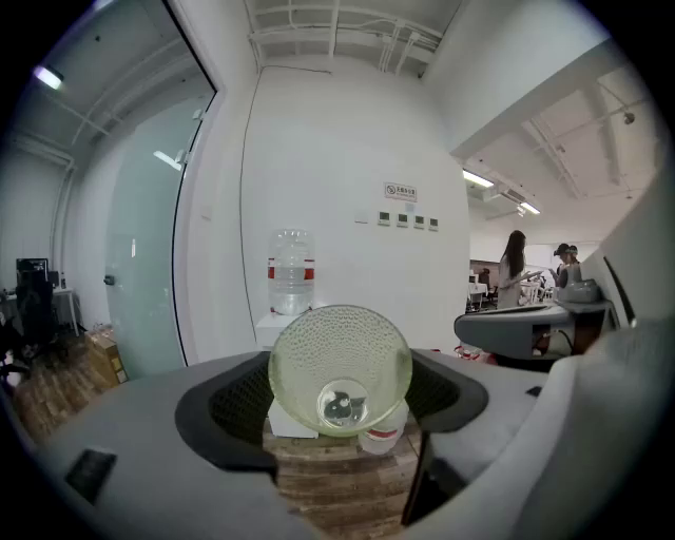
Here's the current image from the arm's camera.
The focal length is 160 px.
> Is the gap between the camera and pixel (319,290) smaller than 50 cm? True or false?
false
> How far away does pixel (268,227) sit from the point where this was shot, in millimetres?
about 957 mm
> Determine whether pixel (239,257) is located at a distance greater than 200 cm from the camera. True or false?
false
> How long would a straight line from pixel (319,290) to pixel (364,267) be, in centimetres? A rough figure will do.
about 34 cm
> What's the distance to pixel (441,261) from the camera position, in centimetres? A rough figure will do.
about 110 cm
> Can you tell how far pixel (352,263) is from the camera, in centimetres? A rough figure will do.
about 104 cm
